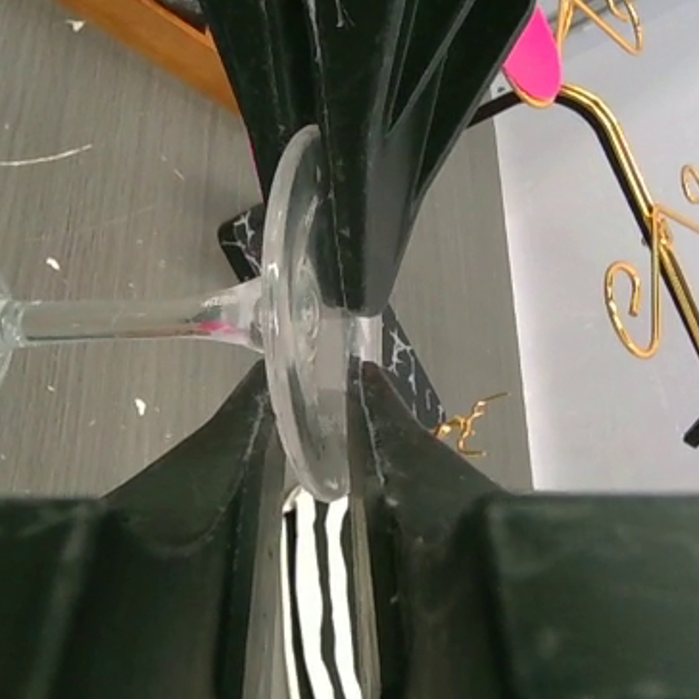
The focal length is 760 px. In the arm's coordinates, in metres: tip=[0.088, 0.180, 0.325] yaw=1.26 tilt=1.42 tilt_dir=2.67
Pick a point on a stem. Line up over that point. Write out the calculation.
Stem: pixel (217, 315)
Spot straight below the gripper: (314, 375)
Error right in the picture ≈ -0.020 m
Error up in the picture ≈ 0.008 m
Picture right, in the arm's axes = (cos(yaw), sin(yaw)) = (cos(1.26), sin(1.26)) = (0.306, 0.952)
Picture up, in the arm's axes = (-sin(yaw), cos(yaw)) = (-0.952, 0.306)
Move = error right × picture right + error up × picture up = -0.020 × (0.306, 0.952) + 0.008 × (-0.952, 0.306) = (-0.014, -0.017) m
Target = tip + move = (0.088, 0.180) + (-0.014, -0.017) = (0.074, 0.163) m
Length of the move = √((-0.014)² + (-0.017)²) = 0.022 m
Already lined up (within 0.02 m)? 0.022 ≥ 0.02, so no
